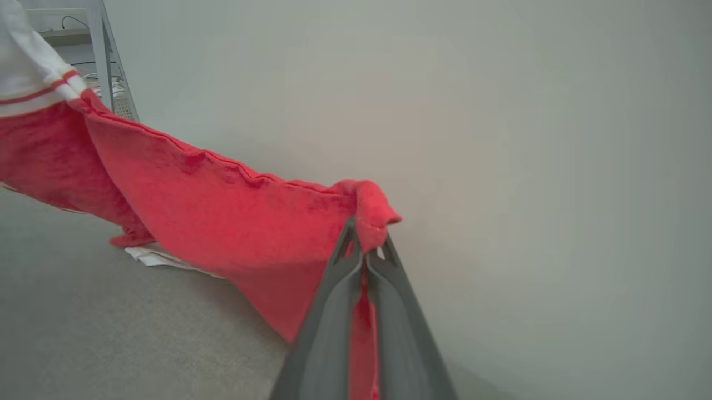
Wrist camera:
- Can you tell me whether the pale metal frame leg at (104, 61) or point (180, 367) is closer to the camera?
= point (180, 367)
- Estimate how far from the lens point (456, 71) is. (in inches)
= 9.8
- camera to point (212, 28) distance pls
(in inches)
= 14.9
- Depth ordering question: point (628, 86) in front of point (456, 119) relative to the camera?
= Yes
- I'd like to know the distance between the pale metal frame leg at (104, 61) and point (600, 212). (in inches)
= 35.9
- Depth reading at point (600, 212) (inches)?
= 9.5
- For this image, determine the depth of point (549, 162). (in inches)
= 9.6
